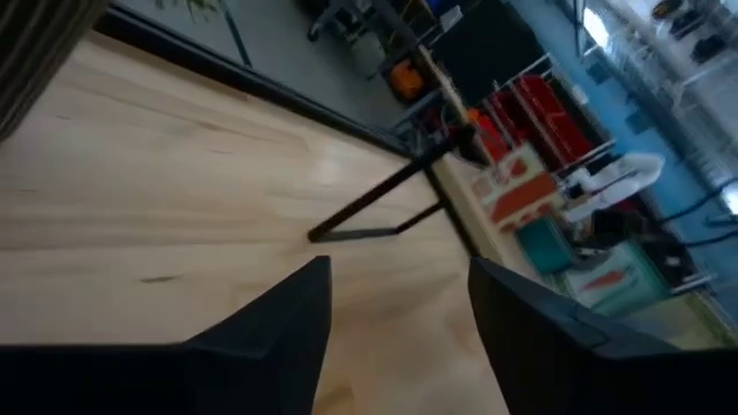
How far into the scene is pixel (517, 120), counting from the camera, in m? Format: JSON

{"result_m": 3.692}

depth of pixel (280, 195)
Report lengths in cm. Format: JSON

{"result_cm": 35.6}

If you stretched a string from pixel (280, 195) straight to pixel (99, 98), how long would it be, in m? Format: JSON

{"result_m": 0.157}

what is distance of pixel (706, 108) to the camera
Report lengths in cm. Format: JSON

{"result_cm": 318.5}

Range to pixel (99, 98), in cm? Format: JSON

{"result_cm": 25.0}

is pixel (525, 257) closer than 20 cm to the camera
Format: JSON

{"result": false}

